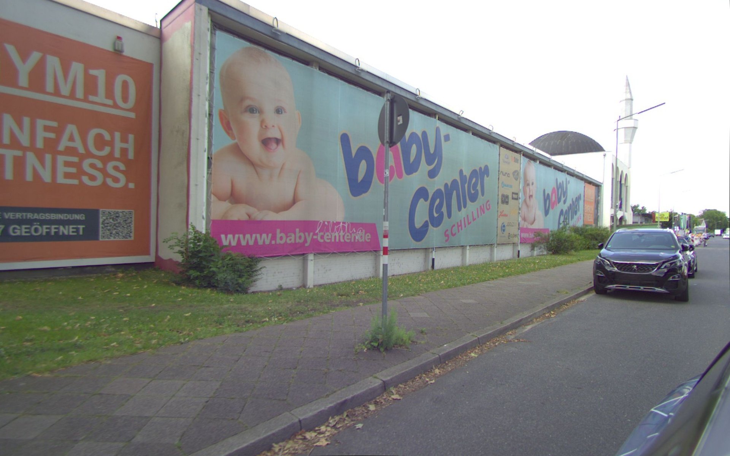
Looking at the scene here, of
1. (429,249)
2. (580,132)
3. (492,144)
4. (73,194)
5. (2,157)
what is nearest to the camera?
(2,157)

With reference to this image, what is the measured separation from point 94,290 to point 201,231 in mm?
2596

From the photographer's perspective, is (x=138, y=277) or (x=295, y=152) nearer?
(x=138, y=277)

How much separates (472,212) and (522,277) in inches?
403

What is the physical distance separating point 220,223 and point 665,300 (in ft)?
35.4

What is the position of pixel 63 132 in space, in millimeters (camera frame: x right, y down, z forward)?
(-7266, -2157, 9248)

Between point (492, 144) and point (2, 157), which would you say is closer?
point (2, 157)

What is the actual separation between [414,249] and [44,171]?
1333 cm

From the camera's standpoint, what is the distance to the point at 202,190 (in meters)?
9.52

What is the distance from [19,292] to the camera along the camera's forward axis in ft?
22.9

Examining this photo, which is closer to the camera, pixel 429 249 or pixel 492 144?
pixel 429 249

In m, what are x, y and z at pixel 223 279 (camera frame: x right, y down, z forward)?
(-3.05, 1.19, 8.40)

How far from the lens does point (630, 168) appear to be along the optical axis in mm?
62135

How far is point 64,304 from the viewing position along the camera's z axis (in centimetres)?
657

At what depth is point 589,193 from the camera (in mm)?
41037

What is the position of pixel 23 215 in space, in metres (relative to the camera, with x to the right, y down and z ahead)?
(-7.79, -0.19, 8.72)

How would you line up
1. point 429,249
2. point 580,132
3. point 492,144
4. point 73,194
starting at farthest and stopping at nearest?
point 580,132 > point 492,144 > point 429,249 > point 73,194

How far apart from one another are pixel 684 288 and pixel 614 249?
9.10ft

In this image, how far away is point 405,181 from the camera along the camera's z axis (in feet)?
53.3

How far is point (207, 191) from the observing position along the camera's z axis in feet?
33.5

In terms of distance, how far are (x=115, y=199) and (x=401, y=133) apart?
909cm

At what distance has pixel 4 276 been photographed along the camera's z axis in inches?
337

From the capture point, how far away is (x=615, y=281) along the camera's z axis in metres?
8.74
